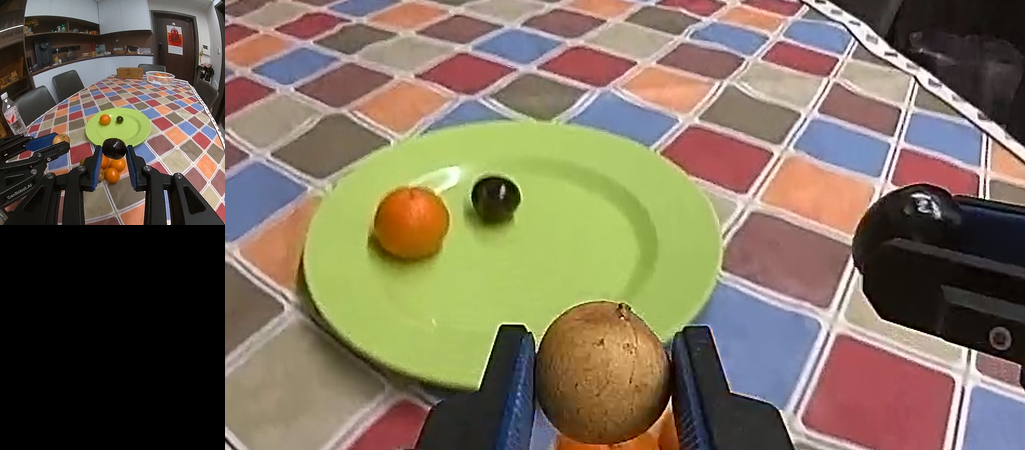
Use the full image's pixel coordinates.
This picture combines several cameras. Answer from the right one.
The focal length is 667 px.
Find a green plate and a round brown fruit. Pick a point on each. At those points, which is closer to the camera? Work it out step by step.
Green plate: pixel (601, 264), depth ~ 34.9 cm
Round brown fruit: pixel (602, 369), depth ~ 11.4 cm
Depths: 11.4 < 34.9
Closer to the camera: round brown fruit
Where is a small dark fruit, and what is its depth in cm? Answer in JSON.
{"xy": [495, 196], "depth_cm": 36.6}
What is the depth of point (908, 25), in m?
2.088
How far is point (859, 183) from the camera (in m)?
0.437
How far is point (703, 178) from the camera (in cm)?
43.5
